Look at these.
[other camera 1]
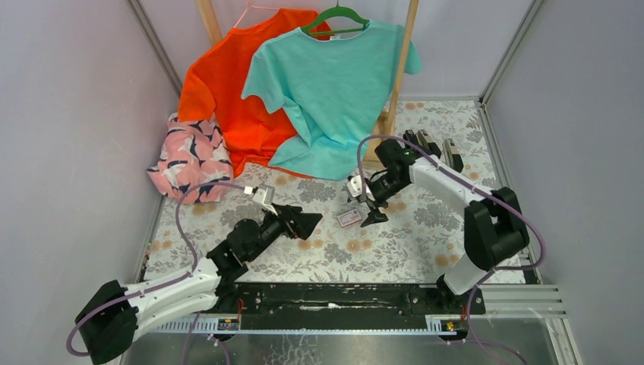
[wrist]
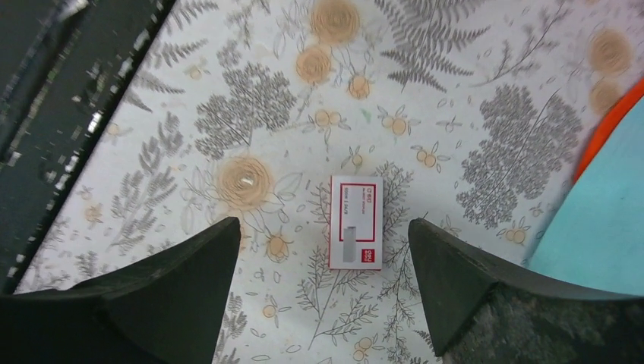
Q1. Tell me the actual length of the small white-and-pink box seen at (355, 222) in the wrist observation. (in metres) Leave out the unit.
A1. 0.068

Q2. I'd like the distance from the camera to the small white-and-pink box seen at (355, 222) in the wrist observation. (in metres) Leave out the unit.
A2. 0.241

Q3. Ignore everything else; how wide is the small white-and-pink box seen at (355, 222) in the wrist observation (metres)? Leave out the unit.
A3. 0.039

